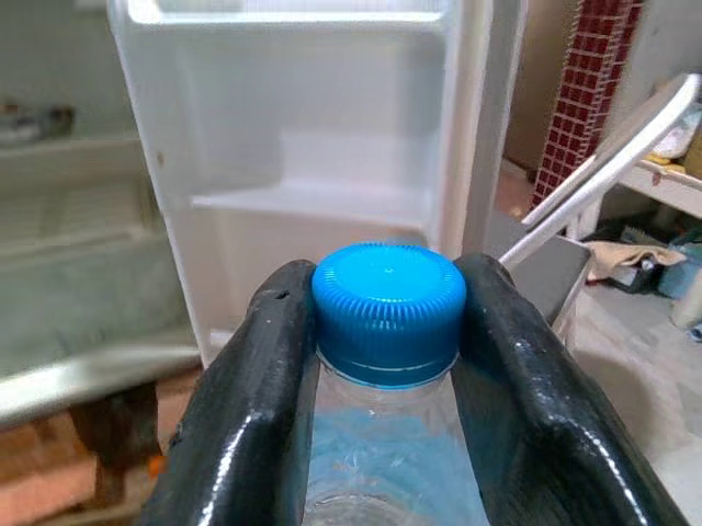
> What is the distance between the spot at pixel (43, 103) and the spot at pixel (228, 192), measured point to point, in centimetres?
57.1
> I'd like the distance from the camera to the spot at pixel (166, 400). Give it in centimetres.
84.4
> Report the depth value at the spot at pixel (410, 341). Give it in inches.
3.0
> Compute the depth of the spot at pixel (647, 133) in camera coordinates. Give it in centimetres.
48.0
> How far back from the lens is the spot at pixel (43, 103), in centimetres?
85.9
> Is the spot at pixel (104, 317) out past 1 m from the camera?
No.
